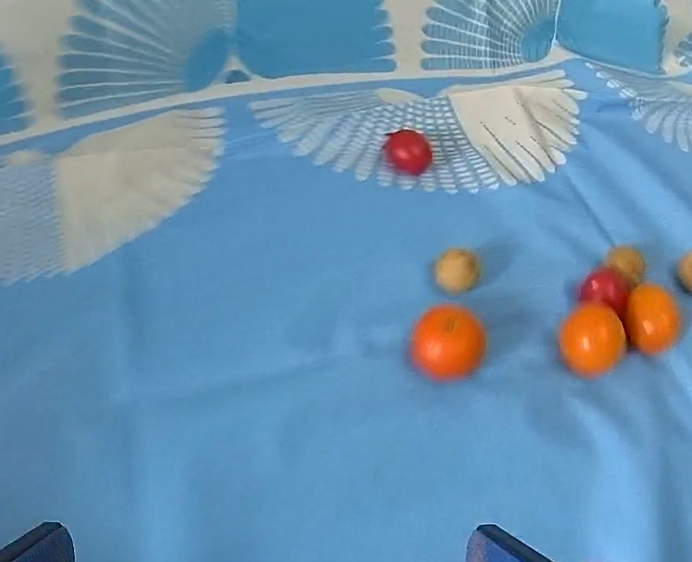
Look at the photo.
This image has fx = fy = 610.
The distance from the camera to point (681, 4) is 50cm.
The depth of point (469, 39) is 49cm.
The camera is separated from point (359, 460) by 27cm.
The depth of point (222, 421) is 28cm.
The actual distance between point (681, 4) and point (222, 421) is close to 58cm.
